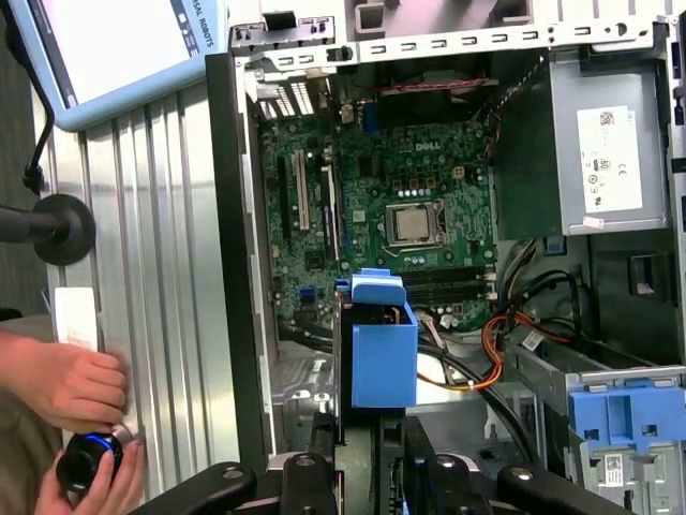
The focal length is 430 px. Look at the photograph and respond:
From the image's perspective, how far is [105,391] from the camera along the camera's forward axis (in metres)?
0.459

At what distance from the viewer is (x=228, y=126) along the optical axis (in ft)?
1.023

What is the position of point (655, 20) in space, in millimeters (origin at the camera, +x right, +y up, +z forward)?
(224, 173, 301)

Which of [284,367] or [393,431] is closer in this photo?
[393,431]

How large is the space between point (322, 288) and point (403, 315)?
1.086 feet

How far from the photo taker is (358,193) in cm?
46.5

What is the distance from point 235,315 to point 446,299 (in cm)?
23.9

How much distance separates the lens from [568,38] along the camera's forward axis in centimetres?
30.2

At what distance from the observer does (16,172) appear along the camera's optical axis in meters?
1.341

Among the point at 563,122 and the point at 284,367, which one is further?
the point at 284,367

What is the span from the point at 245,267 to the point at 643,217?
0.301m

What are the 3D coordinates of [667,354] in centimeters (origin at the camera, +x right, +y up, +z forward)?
(26.7, -7.6, 34.5)

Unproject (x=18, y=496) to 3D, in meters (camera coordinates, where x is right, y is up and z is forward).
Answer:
(-0.491, -0.353, 0.636)

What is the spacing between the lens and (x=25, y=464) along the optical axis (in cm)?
65.5

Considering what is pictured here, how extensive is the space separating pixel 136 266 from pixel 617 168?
48.8cm

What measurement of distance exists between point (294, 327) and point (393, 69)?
0.273 metres

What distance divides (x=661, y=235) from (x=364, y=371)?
322mm

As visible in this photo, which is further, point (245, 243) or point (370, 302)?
point (245, 243)

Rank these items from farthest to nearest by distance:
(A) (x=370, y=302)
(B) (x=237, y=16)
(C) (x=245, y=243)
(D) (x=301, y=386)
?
(B) (x=237, y=16) → (D) (x=301, y=386) → (C) (x=245, y=243) → (A) (x=370, y=302)

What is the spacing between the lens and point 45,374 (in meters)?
0.451

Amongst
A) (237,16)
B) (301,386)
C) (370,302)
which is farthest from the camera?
(237,16)

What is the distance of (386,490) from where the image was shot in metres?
0.134

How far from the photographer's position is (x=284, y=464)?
112 mm
